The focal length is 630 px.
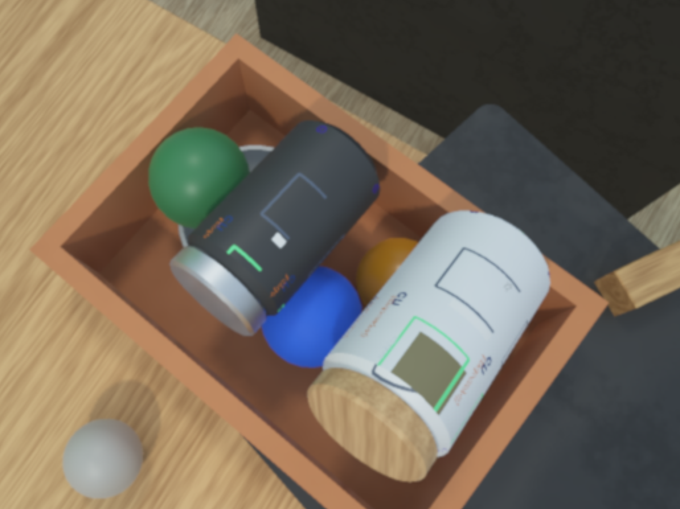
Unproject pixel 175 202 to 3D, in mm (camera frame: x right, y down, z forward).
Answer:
(-103, -32, 388)

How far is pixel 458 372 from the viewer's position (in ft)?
1.001

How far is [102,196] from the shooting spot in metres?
0.399

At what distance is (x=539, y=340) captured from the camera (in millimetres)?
415

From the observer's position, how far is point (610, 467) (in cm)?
43.7

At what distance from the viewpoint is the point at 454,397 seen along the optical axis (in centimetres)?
30.2

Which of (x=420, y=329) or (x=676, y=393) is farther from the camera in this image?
(x=676, y=393)

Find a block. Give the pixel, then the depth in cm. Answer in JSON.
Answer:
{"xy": [650, 278], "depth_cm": 43.7}

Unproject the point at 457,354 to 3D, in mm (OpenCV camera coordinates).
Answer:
(56, 49, 307)

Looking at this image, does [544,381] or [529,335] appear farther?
[529,335]

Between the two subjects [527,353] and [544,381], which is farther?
[527,353]

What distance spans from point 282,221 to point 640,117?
676 mm

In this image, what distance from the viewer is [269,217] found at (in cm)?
34.2

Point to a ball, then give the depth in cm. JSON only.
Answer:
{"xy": [102, 458], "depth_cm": 38.1}

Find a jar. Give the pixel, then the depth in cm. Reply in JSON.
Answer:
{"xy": [278, 225], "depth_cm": 34.2}

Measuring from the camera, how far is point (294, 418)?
1.429 ft

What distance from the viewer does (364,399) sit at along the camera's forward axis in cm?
28.9

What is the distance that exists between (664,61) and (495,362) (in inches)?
22.90

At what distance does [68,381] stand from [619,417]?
15.32 inches

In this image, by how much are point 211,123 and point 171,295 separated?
0.424ft
